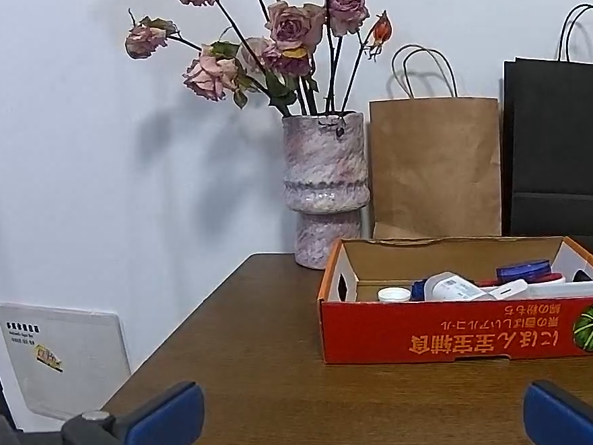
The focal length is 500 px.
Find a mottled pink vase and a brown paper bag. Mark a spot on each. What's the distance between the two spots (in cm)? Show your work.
Mottled pink vase: pixel (328, 192), depth ≈ 73.7 cm
Brown paper bag: pixel (436, 162), depth ≈ 76.4 cm
Gap in the image plane ≈ 17.3 cm
Depth gap = 76.4 - 73.7 = 2.7 cm
Straight-line distance = √(gap in the image plane² + depth gap²) = √(17.3² + 2.7²) = 17.5 cm
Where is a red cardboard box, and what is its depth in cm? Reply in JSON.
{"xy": [361, 329], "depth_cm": 49.1}
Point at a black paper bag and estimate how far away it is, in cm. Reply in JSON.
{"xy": [582, 128], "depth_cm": 67.8}
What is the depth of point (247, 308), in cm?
64.9
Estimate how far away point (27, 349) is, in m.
1.073
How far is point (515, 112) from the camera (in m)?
0.687
